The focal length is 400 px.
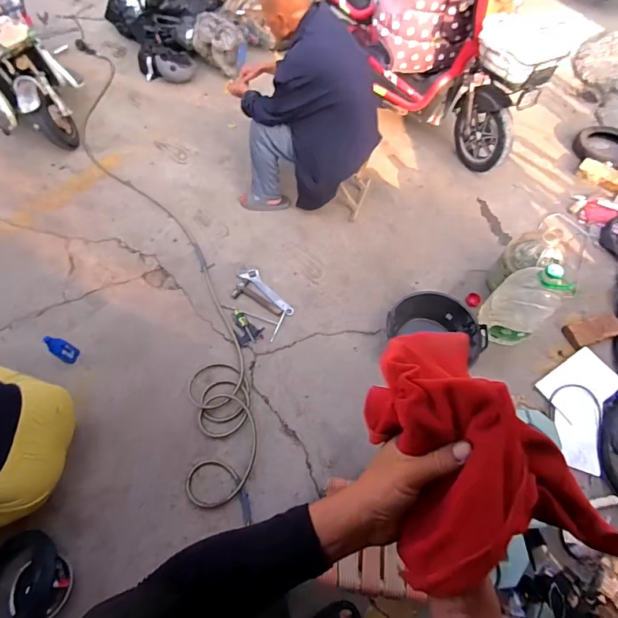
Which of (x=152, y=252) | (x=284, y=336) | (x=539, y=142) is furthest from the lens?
(x=539, y=142)

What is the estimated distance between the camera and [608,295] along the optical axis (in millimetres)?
1741

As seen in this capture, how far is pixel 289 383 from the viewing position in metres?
1.592

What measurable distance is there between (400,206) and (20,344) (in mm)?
1775

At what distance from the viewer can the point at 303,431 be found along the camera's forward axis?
1505mm

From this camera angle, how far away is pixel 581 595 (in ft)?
4.203

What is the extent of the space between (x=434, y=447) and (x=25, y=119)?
2.592 meters

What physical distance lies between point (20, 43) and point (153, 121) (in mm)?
665

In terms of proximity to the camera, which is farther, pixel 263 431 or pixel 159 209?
pixel 159 209

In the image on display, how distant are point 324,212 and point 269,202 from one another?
284 mm

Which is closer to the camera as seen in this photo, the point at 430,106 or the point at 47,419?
the point at 47,419

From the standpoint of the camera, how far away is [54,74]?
6.837ft

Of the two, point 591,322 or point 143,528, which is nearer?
point 143,528

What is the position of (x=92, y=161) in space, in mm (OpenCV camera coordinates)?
(-1178, -800, 2169)

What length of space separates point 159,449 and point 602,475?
1645 millimetres

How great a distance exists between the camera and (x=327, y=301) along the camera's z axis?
1768 millimetres

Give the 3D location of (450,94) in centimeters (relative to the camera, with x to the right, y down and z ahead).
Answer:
(73.3, -111.1, 206.9)

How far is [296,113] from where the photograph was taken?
1599 mm

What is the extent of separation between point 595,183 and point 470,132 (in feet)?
2.333

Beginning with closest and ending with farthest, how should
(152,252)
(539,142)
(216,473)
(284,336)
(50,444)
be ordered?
(50,444) → (216,473) → (284,336) → (152,252) → (539,142)

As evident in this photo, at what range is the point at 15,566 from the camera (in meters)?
1.180

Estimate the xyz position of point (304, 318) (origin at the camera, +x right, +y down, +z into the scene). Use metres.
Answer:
(-0.019, 0.041, 1.720)

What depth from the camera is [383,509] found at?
1.149ft
